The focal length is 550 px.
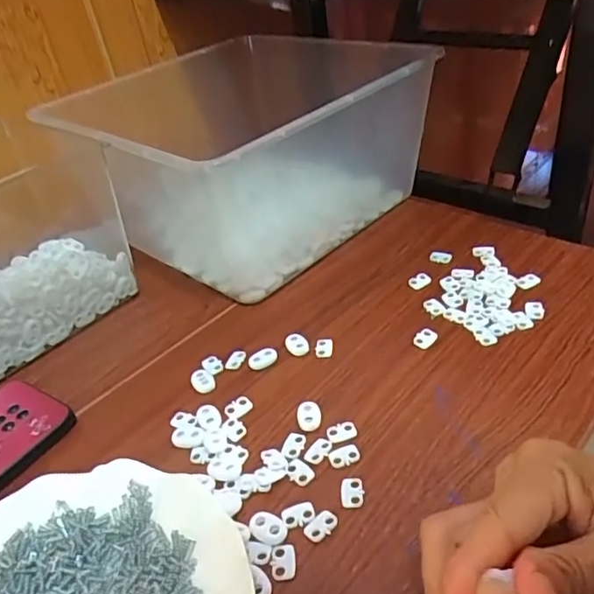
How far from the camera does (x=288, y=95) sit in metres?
0.697

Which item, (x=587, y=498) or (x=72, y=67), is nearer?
(x=587, y=498)

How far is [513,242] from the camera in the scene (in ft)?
1.621

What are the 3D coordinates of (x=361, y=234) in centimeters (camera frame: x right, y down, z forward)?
(6.4, -6.1, 53.9)

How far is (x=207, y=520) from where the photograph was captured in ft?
0.965

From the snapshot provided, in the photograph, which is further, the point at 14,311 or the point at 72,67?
the point at 72,67

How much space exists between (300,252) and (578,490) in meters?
0.335

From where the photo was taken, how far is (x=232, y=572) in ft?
0.880

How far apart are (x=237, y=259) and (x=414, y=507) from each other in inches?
10.63

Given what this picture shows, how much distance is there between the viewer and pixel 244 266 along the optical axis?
48.7 cm

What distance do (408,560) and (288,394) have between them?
142mm

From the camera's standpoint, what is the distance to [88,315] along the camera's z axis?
1.596 ft

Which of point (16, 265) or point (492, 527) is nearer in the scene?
point (492, 527)

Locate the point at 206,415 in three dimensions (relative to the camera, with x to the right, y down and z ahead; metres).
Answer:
(-0.062, 0.082, 0.374)

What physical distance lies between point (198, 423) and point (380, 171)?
411 mm

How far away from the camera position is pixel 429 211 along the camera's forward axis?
57.6 cm

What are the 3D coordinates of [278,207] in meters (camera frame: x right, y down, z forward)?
(-0.018, -0.089, 0.551)

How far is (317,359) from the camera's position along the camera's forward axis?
41.2 centimetres

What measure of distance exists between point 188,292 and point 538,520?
14.64 inches

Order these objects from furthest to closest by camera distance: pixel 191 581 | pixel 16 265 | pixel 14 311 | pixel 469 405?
pixel 16 265 → pixel 14 311 → pixel 469 405 → pixel 191 581

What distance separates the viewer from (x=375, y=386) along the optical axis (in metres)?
0.382

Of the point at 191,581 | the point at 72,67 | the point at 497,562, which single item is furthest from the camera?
the point at 72,67

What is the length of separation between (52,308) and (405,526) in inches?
12.99
